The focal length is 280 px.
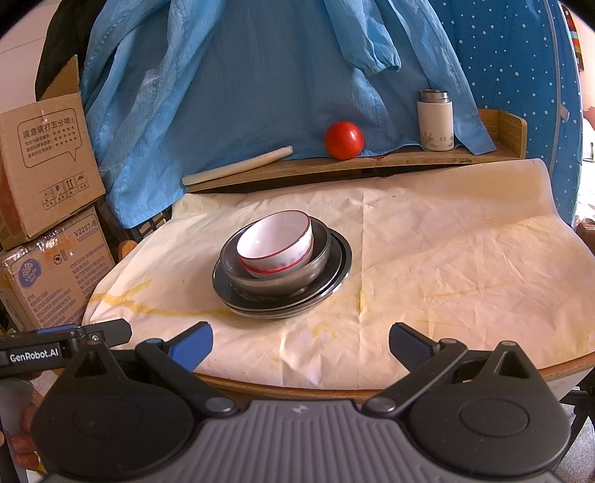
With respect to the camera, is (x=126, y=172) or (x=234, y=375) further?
(x=126, y=172)

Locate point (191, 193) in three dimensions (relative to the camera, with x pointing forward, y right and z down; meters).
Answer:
(0.534, -0.230, -0.136)

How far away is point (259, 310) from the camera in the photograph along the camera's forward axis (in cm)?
27.3

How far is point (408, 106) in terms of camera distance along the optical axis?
1.361 feet

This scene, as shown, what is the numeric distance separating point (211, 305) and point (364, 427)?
0.978 feet

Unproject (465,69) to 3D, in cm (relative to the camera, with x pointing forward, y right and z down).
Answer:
(34.2, 29.8, -34.2)

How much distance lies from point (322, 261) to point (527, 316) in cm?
22.5

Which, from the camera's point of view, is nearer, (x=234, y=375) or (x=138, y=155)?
(x=234, y=375)

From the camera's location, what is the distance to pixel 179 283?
0.371 m

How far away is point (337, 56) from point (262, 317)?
403 millimetres

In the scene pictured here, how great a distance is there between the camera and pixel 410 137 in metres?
0.443

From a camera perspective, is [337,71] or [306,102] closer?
[337,71]

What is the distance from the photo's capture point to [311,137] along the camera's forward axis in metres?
0.493

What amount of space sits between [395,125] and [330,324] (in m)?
0.385

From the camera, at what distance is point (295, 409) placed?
0.056 m

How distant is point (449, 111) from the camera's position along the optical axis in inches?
14.12

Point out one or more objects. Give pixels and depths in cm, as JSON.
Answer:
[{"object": "flask", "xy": [434, 121], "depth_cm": 37.9}, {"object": "tomato", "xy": [343, 140], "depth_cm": 41.5}]

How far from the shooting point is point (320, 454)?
0.042 meters
